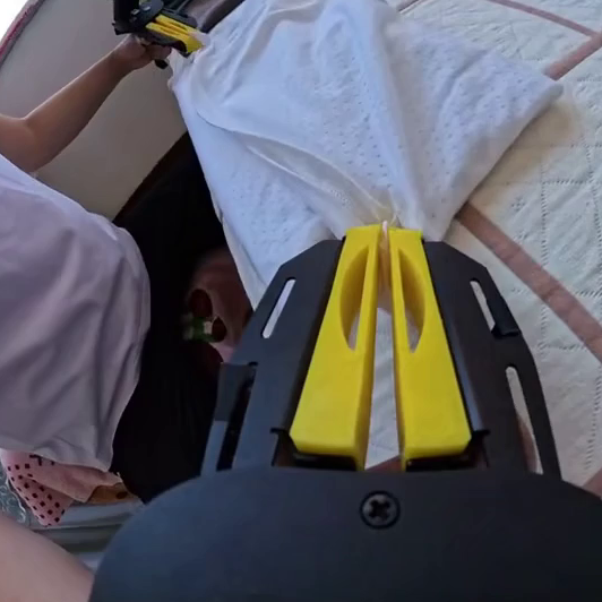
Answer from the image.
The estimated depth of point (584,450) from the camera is nine centimetres.
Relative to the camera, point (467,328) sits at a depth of seven centimetres.
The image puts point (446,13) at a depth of nineteen centimetres.
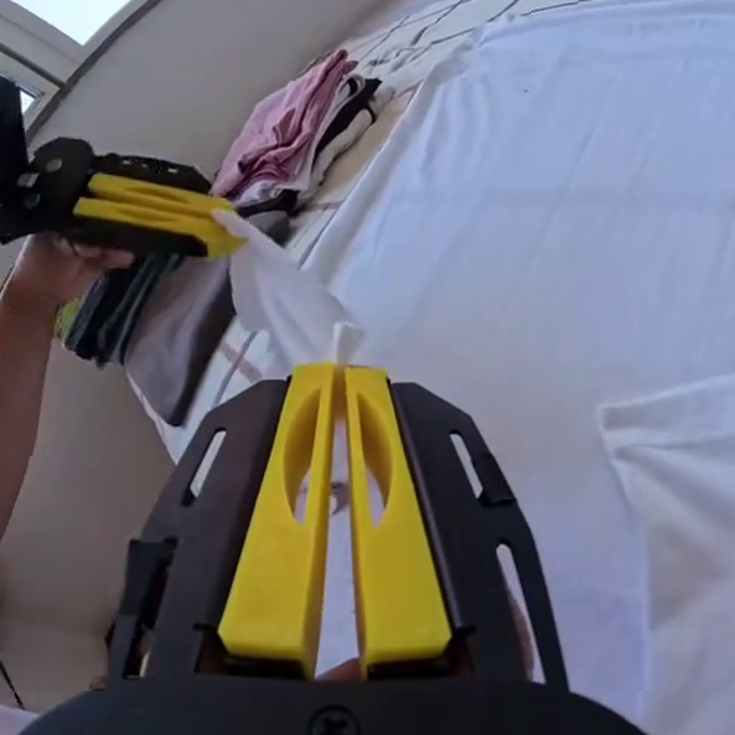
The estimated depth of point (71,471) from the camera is one hundred two centimetres.
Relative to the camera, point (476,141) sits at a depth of thirty-two centimetres.
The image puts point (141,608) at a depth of six centimetres.
